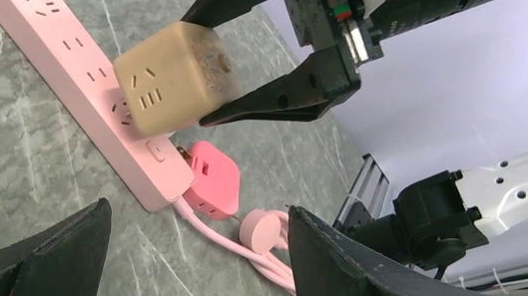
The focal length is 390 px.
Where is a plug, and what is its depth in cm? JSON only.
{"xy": [176, 78], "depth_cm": 23.2}
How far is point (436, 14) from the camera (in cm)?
19.6
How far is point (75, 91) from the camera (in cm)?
27.4
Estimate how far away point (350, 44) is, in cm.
16.8
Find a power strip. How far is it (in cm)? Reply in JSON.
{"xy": [27, 6], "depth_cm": 27.1}
